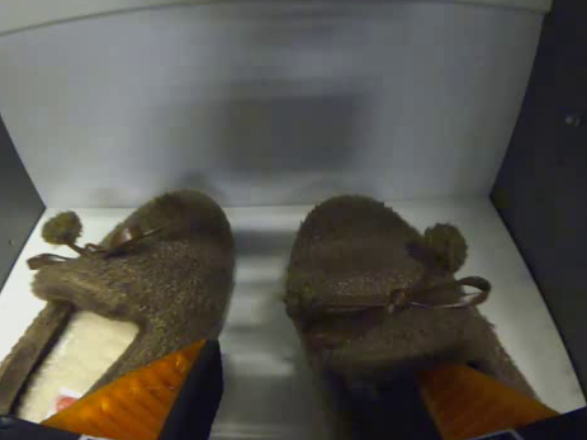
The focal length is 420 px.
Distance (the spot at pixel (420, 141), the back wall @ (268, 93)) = 0.10 m
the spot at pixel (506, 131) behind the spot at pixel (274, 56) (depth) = 0.04 m
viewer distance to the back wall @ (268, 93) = 0.23 m
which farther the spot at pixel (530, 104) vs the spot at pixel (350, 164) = the spot at pixel (350, 164)
